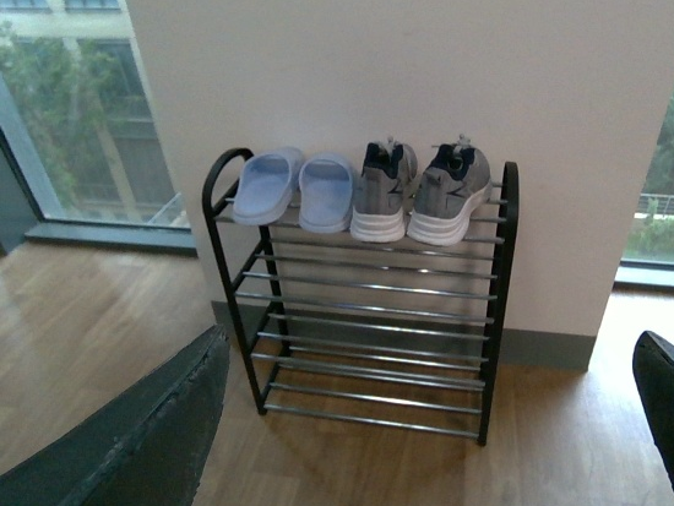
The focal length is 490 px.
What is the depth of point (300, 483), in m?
0.887
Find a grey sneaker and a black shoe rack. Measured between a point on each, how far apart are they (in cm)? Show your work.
Grey sneaker: at (456, 185), depth ≈ 67.6 cm
Black shoe rack: at (387, 365), depth ≈ 110.5 cm
Gap across the image ≈ 37.9 cm
Depth gap = 110.5 − 67.6 = 42.9 cm
Distance = √(gap across the image² + depth gap²) = √(37.9² + 42.9²) = 57.2 cm
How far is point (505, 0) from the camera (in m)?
0.663
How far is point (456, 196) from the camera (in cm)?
68.6
